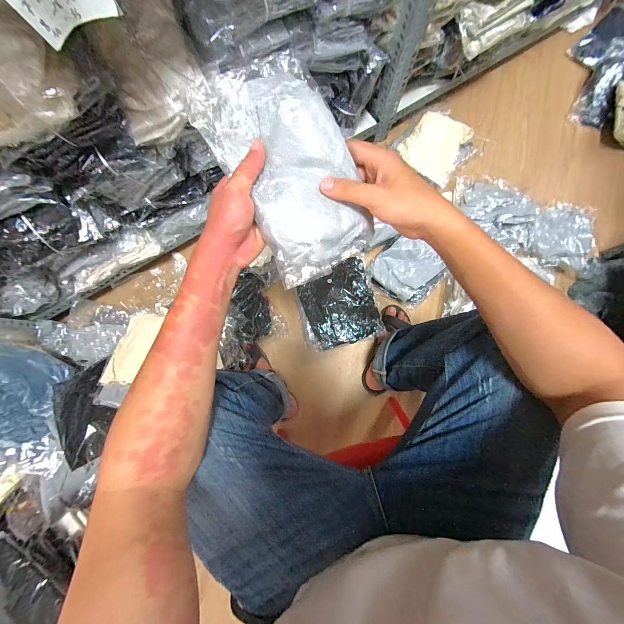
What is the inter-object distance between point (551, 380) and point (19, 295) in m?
1.081

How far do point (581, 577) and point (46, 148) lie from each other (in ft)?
2.792

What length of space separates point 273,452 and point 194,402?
14.1 cm

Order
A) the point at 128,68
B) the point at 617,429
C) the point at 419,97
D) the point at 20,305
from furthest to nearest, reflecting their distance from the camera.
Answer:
the point at 419,97, the point at 20,305, the point at 128,68, the point at 617,429

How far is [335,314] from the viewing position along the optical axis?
0.762 m

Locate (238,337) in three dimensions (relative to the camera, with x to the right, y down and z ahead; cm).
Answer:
(-21.1, 7.3, 78.7)

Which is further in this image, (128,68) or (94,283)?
(94,283)

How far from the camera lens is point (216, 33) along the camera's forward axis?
0.477 metres

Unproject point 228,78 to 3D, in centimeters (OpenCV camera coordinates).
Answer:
(-9.1, -25.3, 29.9)

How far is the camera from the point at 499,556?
209mm

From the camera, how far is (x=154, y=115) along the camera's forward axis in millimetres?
534

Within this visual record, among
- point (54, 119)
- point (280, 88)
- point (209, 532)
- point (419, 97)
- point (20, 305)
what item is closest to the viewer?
point (280, 88)

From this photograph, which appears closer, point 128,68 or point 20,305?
point 128,68

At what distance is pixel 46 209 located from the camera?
0.569 meters

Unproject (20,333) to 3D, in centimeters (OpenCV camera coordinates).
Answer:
(-77.4, 5.8, 73.0)

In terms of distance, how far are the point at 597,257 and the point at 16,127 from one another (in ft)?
4.429

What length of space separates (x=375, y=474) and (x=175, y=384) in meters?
0.294

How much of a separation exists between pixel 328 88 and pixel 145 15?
0.397 metres

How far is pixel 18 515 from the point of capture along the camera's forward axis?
2.300ft

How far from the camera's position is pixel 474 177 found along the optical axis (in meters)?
0.860

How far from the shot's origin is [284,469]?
0.365m

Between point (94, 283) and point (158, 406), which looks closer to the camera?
point (158, 406)

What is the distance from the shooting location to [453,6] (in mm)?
633
